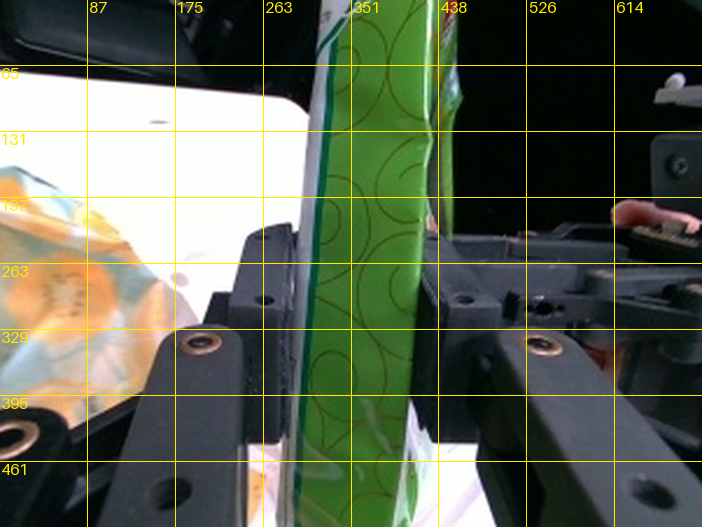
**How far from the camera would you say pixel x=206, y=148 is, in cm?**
Roughly 46.0cm.

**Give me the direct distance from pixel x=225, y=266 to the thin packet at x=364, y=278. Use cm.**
Roughly 26.0cm.

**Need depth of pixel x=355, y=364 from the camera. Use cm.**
The camera is 9.0cm from pixel x=355, y=364.

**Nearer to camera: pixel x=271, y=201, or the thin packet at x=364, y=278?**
It looks like the thin packet at x=364, y=278 is nearer.

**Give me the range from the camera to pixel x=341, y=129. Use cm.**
It's 9.0cm away.

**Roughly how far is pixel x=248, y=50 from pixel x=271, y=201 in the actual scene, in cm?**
Estimated: 86.2cm.

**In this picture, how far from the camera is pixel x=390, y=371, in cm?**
Close to 9.0cm.

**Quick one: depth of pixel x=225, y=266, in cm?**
About 33.5cm.

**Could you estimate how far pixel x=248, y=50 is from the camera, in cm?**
The depth is 117.3cm.

